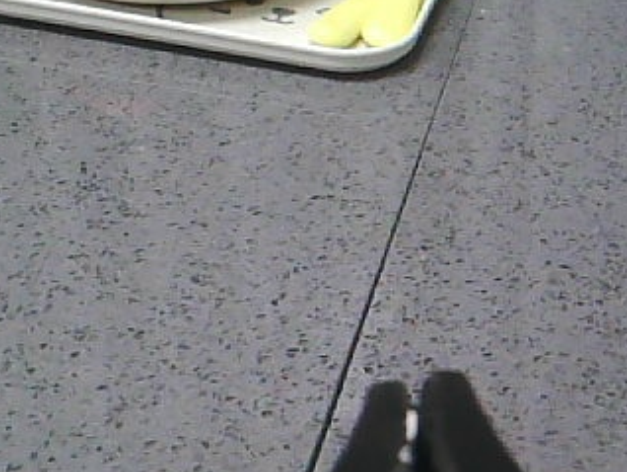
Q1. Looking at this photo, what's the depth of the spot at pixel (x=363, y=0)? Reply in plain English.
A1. Measured from the camera, the spot at pixel (x=363, y=0) is 18.6 inches away.

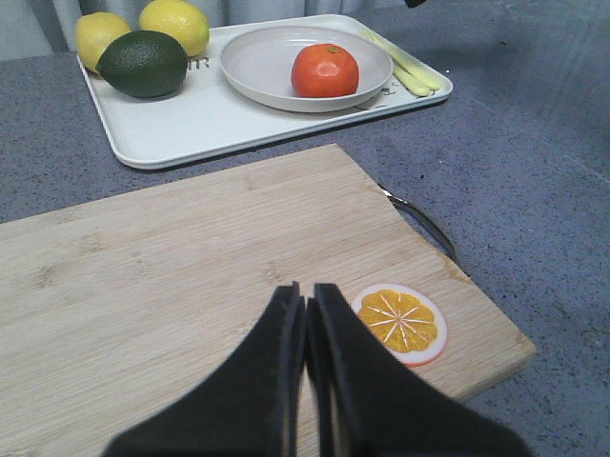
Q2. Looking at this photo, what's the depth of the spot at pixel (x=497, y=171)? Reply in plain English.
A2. Measured from the camera, the spot at pixel (x=497, y=171) is 17.3 inches away.

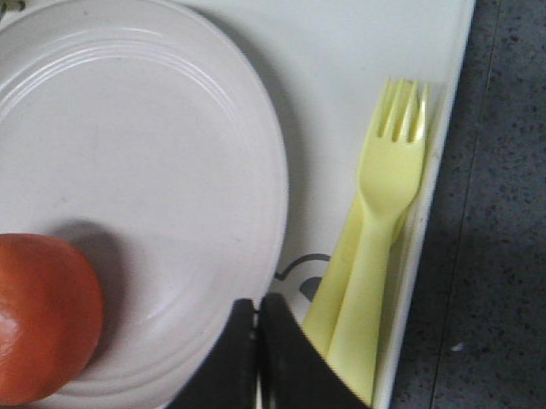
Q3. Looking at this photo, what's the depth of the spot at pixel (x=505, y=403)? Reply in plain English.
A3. Measured from the camera, the spot at pixel (x=505, y=403) is 7.4 inches away.

